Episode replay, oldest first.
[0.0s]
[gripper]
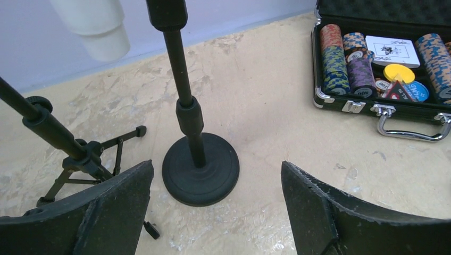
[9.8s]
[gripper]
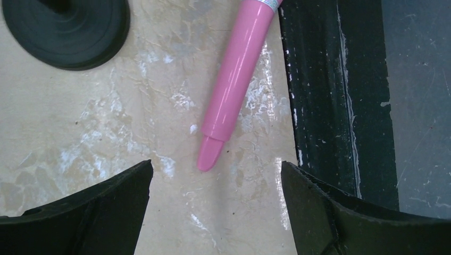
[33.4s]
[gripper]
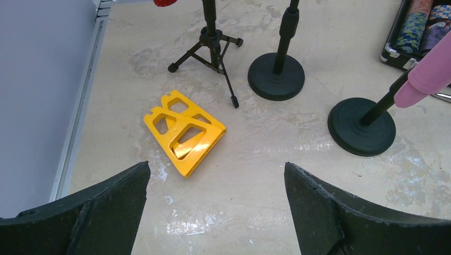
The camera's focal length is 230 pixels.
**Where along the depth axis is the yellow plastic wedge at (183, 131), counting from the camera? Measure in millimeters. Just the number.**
378

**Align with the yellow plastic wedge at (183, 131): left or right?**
left

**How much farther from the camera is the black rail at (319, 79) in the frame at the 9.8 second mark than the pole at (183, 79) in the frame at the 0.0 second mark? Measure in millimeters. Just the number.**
70

